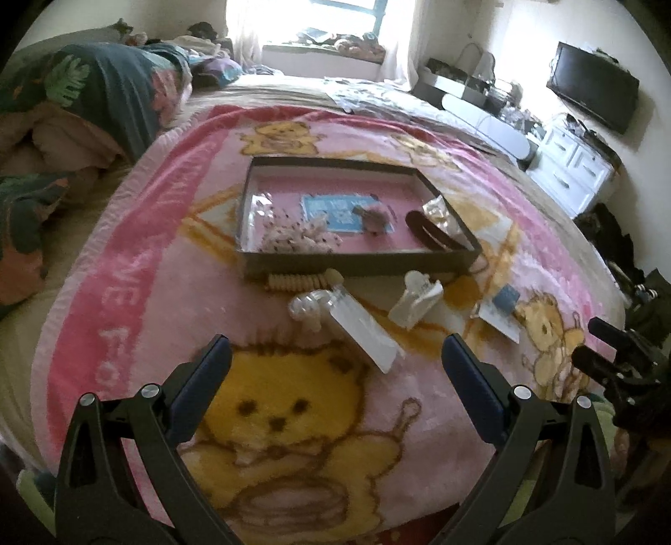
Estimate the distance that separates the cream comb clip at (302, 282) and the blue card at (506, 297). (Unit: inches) ~9.8 in.
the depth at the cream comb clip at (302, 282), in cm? ~25.4 cm.
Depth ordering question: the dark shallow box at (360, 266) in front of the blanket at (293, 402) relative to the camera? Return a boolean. False
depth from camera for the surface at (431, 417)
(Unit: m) ~0.184 m.
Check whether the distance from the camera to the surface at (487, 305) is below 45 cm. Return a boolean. True
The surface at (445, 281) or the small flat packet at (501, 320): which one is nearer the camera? The small flat packet at (501, 320).
